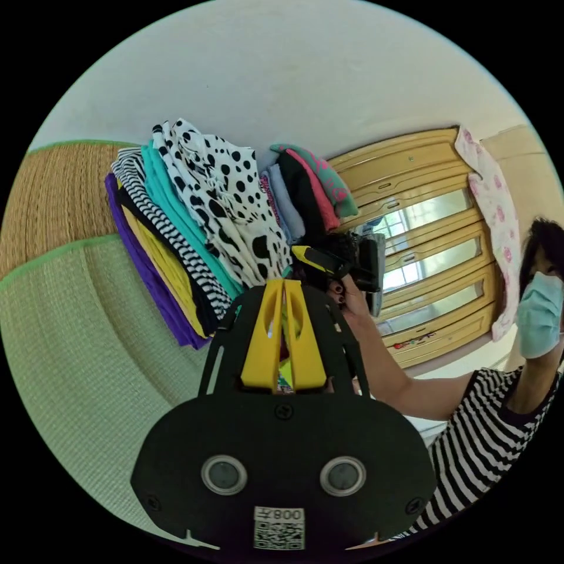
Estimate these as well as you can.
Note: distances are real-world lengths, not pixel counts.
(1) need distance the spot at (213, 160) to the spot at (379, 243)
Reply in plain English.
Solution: The spot at (379, 243) lies at a distance from the spot at (213, 160) of about 22.1in.
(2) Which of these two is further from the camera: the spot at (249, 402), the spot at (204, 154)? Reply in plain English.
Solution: Seen from the camera, of the spot at (249, 402) and the spot at (204, 154) the further one is the spot at (204, 154).
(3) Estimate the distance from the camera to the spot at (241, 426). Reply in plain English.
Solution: The z-distance from the camera to the spot at (241, 426) is 1.7in.
